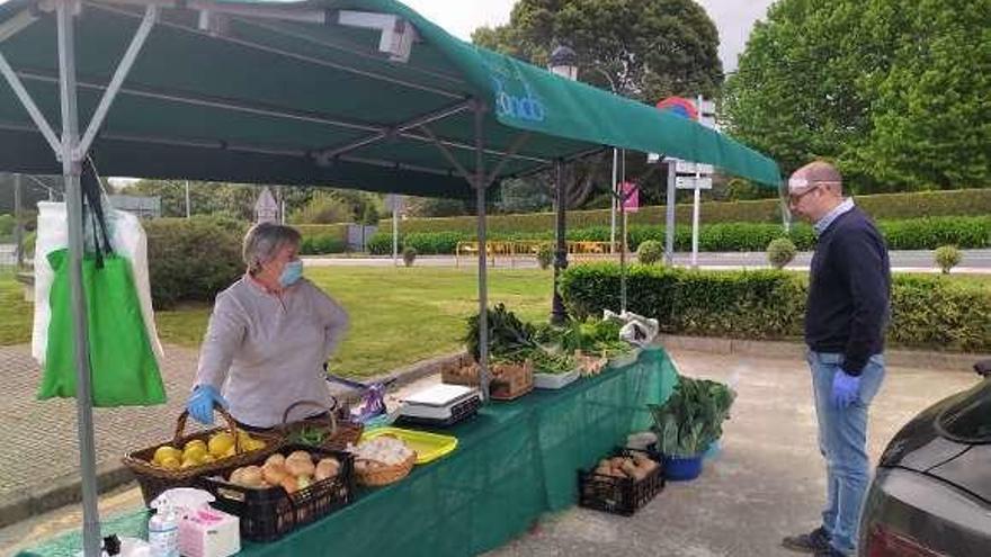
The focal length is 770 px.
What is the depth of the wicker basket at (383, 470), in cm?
310.9
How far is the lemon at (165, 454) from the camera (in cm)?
289.3
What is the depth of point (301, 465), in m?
2.857
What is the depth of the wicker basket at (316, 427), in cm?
336.3
